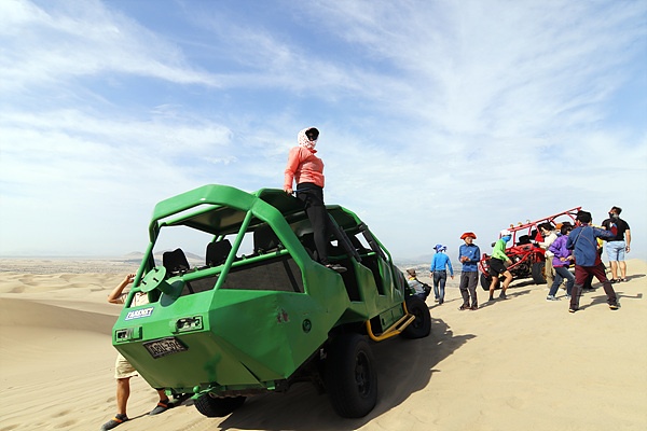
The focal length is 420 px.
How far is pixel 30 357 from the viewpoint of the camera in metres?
11.3

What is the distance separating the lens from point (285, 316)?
3305 millimetres

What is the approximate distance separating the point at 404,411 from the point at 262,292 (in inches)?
73.8

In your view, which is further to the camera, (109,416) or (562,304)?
(562,304)

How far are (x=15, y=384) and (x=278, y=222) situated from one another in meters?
7.91

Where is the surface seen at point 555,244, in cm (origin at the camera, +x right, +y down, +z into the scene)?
(498, 61, 909)

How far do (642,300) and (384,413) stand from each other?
20.6 feet

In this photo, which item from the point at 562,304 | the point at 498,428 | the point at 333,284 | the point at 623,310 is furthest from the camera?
the point at 562,304

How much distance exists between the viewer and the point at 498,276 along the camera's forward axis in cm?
1120

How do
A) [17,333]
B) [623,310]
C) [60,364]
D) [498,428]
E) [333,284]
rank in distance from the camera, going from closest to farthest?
1. [498,428]
2. [333,284]
3. [623,310]
4. [60,364]
5. [17,333]

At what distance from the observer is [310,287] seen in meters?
3.67

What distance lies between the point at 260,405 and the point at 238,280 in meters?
1.76

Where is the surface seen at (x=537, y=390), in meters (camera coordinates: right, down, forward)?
(2.05, 1.68, 4.07)

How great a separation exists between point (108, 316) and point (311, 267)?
15218 millimetres

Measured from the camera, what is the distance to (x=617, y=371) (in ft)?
14.5

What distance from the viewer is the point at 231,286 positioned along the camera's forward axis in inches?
158

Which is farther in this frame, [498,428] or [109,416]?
[109,416]

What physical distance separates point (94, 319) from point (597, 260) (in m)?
15.7

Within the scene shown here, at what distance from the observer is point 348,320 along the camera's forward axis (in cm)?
443

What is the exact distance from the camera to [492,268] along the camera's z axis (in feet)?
35.9

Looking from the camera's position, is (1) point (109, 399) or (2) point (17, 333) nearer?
(1) point (109, 399)

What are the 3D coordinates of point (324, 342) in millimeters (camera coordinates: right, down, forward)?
(5, 1119, 3750)

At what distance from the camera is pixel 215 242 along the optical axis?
4.81 meters
